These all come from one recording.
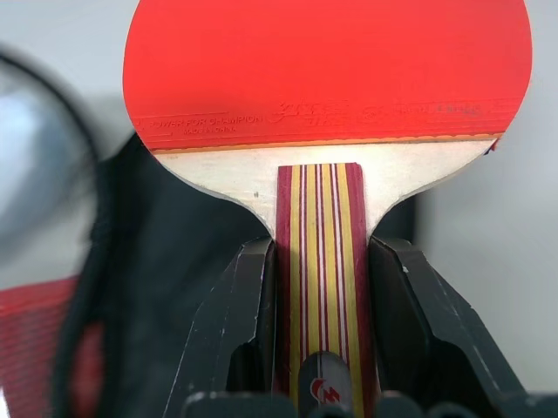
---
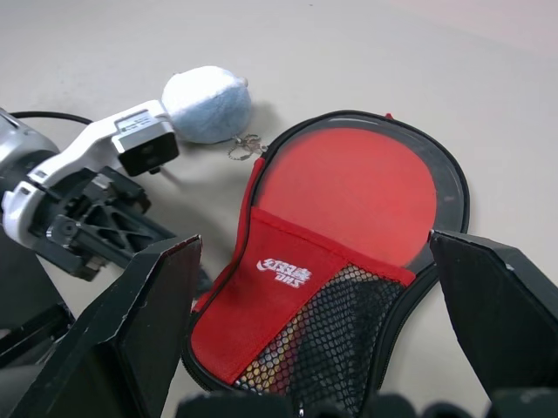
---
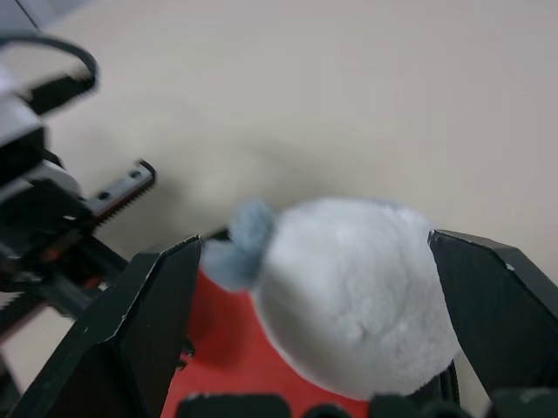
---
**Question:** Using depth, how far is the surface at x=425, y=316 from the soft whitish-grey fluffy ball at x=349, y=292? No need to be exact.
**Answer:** 27 mm

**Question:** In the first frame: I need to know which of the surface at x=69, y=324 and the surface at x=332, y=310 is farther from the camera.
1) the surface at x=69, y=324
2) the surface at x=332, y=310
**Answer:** 1

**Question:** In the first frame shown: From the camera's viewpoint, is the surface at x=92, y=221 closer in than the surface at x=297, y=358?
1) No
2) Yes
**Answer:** 1

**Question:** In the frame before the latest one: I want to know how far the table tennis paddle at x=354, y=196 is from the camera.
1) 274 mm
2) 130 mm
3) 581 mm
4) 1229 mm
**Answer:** 1

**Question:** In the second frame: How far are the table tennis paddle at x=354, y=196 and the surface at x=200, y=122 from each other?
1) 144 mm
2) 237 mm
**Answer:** 1

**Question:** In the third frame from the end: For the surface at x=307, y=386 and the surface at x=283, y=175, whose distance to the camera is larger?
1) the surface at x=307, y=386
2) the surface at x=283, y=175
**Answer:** 2

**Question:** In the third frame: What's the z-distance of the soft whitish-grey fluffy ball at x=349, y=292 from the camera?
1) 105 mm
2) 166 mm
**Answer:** 1

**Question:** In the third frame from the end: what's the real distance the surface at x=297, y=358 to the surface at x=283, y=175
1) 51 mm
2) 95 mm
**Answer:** 1

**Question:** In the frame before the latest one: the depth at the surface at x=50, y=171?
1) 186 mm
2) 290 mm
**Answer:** 1

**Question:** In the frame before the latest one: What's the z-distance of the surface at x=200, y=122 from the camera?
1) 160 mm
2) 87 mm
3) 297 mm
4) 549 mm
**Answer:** 3

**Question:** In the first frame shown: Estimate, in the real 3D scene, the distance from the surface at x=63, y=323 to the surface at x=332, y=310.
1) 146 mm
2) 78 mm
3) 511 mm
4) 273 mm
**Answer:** 1

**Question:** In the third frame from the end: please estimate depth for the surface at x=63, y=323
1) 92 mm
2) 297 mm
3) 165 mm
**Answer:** 3

